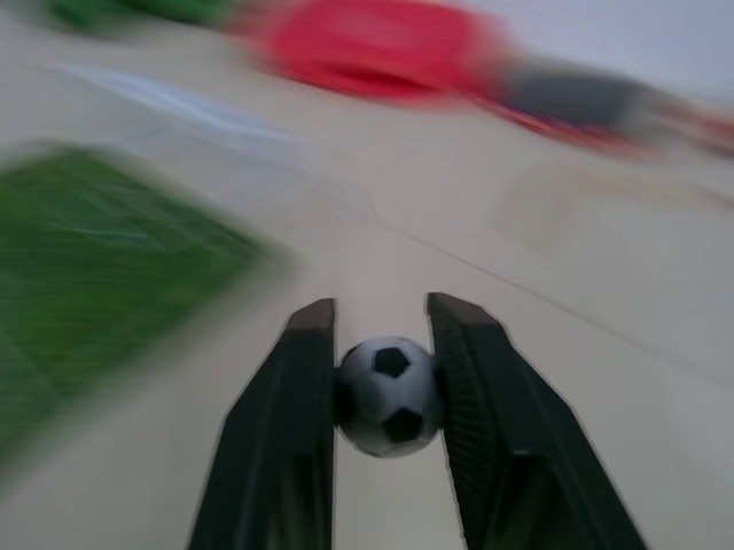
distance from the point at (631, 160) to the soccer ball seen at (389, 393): 31.2 cm
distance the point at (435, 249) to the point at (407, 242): 1.4 cm
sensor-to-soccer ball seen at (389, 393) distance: 7.6 cm
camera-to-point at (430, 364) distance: 8.2 cm
